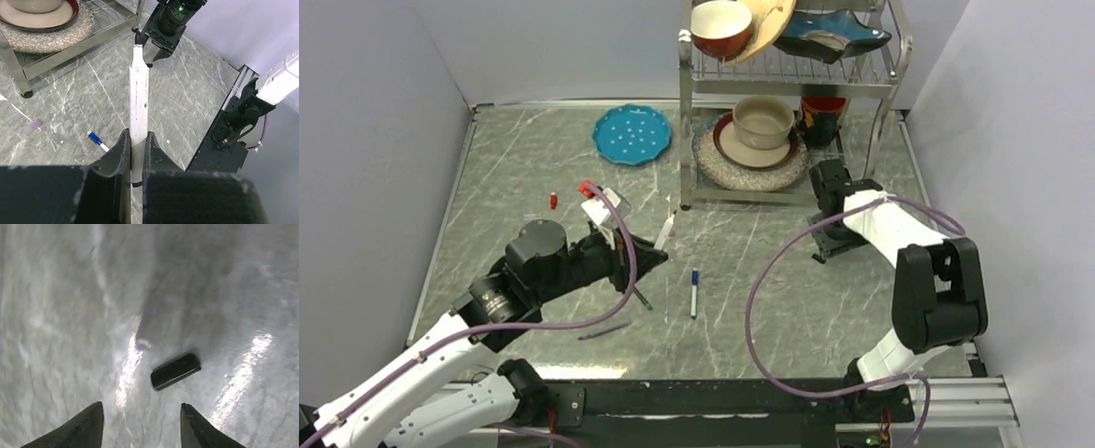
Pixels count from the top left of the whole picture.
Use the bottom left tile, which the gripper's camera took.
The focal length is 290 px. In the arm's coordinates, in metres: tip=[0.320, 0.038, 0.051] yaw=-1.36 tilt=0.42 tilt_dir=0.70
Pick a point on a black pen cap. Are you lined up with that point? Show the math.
Black pen cap: pixel (175, 370)
Spot straight below the gripper: (155, 377)
Offset right in the picture ~ 0.012 m
Offset up in the picture ~ 0.006 m
Picture right, in the arm's axes = (cos(yaw), sin(yaw)) = (cos(-1.36), sin(-1.36)) = (0.209, -0.978)
Picture up, in the arm's axes = (-sin(yaw), cos(yaw)) = (0.978, 0.209)
Move = offset right * picture right + offset up * picture up = 0.012 * (0.209, -0.978) + 0.006 * (0.978, 0.209) = (0.008, -0.010) m
New position = tip + move = (0.320, 0.038) + (0.008, -0.010) = (0.328, 0.028) m
Distance to move = sqrt(0.008**2 + (-0.010)**2) = 0.013 m
Lined up (within 0.02 m)? 0.013 < 0.02, so yes
